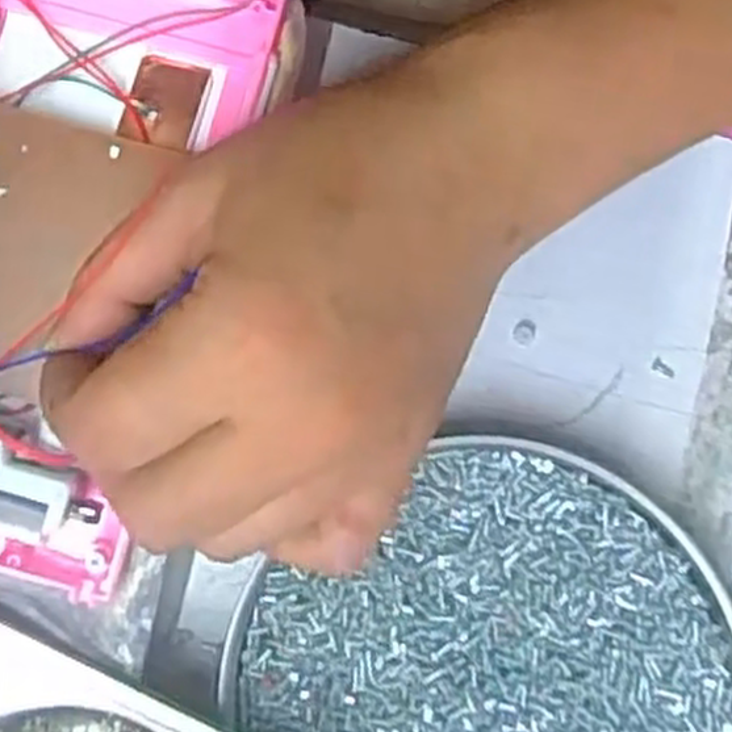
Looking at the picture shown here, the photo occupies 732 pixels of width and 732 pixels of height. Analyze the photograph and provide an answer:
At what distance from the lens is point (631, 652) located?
0.964ft

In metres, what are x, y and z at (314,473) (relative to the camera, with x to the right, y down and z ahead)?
(-0.012, 0.021, 0.220)

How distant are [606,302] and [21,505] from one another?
0.174 metres

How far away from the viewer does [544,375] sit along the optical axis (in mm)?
308

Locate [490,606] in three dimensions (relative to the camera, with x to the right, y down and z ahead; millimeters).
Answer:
(32, 63, 298)

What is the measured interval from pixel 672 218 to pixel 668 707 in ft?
0.435

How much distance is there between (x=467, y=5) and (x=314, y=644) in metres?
0.242

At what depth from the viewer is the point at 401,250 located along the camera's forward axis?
21.5 centimetres

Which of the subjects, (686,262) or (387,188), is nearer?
(387,188)

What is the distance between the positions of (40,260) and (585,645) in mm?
177

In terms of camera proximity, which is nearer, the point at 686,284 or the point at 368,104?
the point at 368,104

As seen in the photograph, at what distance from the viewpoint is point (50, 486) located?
0.809 ft

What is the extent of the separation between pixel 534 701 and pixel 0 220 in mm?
192

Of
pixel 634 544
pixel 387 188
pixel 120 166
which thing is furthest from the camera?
pixel 634 544

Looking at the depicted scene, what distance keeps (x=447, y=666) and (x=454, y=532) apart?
0.114 feet

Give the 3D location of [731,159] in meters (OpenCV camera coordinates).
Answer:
(0.109, -0.064, 0.312)

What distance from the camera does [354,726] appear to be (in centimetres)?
29.3

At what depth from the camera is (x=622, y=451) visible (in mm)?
311

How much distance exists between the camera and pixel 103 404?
205 millimetres

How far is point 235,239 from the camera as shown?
0.208 meters

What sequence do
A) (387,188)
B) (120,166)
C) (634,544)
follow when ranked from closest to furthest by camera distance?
(387,188) < (120,166) < (634,544)

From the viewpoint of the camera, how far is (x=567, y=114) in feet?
0.772
